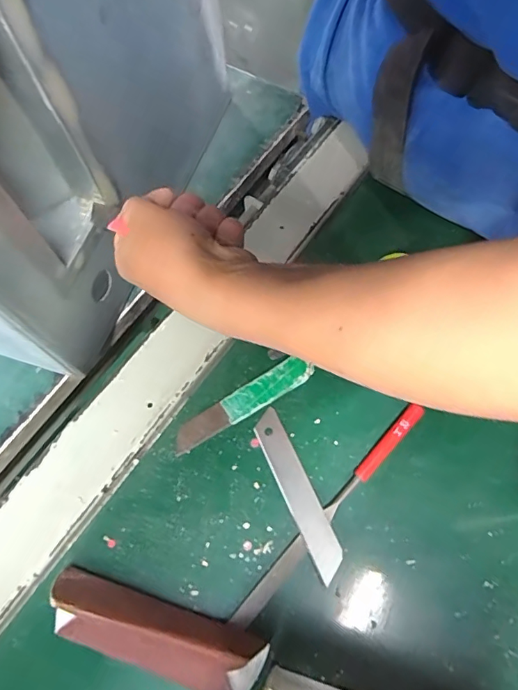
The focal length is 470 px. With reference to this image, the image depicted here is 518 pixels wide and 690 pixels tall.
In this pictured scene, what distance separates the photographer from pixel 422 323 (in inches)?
6.00

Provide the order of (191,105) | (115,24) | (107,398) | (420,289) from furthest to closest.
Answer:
1. (191,105)
2. (107,398)
3. (115,24)
4. (420,289)

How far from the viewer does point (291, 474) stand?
298 millimetres

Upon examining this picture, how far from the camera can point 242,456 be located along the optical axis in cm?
30.6

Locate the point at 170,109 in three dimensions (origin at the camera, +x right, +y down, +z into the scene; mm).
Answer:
(-64, -172, 329)

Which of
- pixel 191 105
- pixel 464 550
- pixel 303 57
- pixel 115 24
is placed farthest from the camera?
pixel 303 57

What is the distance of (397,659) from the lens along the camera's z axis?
262 mm

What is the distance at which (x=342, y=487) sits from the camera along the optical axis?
0.292m

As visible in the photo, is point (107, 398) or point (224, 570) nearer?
point (224, 570)

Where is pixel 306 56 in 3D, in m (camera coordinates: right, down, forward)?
(0.042, -0.257, 0.392)

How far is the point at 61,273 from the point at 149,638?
20.1cm

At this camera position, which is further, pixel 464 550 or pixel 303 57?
pixel 303 57

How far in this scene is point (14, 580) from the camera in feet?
0.920

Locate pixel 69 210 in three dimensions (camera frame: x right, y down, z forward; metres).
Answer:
(-0.122, -0.088, 0.301)

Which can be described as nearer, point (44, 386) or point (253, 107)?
point (44, 386)

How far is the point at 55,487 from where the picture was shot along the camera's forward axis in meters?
0.294

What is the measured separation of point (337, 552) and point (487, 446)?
11.3 cm

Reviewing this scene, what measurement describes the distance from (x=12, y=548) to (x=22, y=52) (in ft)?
0.863

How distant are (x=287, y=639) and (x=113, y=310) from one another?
236 mm

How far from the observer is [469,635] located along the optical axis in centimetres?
26.4

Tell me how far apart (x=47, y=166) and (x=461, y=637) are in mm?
357

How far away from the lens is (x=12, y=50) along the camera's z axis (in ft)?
0.659

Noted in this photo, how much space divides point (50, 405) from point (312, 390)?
0.188 metres
